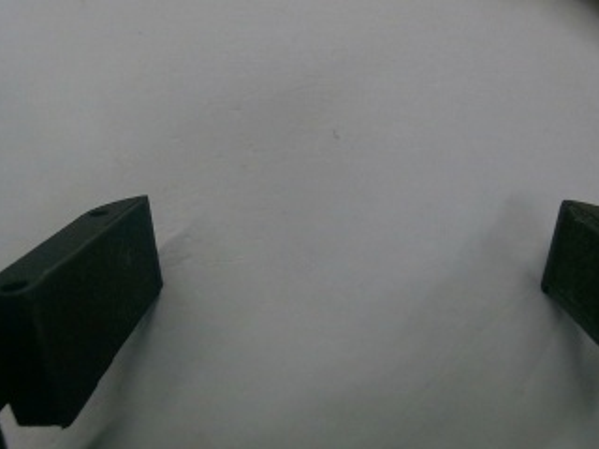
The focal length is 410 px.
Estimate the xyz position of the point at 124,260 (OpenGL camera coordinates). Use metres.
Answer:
(-0.032, -0.007, -0.078)

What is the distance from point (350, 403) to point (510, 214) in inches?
2.47

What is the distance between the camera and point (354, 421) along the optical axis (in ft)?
0.28

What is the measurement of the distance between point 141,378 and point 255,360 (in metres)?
0.03

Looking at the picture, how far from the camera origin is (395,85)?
0.400 ft

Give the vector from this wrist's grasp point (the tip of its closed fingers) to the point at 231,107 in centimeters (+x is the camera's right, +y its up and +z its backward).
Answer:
(-3.7, 3.6, -1.0)

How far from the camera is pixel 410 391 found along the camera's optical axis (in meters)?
0.09

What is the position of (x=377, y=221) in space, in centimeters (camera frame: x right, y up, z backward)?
(2.0, 0.1, -10.4)

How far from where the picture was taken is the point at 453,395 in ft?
0.28

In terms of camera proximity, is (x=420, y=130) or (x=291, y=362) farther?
(x=420, y=130)

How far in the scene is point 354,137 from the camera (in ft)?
0.38

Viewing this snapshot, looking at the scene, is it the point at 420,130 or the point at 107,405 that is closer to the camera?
the point at 107,405

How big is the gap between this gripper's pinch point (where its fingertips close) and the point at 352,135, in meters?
0.03

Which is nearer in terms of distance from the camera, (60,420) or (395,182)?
(60,420)

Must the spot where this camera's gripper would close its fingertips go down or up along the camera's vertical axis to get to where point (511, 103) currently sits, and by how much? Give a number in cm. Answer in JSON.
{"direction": "up", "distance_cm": 3.8}

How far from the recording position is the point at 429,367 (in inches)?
3.51

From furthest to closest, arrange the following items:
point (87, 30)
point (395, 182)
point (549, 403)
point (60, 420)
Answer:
point (87, 30)
point (395, 182)
point (549, 403)
point (60, 420)

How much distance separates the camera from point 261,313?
96mm

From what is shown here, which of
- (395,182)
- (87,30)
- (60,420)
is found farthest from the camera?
(87,30)

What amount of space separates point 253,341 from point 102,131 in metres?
0.07

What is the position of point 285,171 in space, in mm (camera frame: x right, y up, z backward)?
(-4, 14, -111)

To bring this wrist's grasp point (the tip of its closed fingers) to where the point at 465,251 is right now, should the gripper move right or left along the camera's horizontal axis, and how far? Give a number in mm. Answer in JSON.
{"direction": "right", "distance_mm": 25}

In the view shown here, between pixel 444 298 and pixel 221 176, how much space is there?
0.215 ft

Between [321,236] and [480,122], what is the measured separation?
2.32 inches

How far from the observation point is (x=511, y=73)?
12.2cm

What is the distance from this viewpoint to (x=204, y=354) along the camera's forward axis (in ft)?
0.30

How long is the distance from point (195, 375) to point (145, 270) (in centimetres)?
2.6
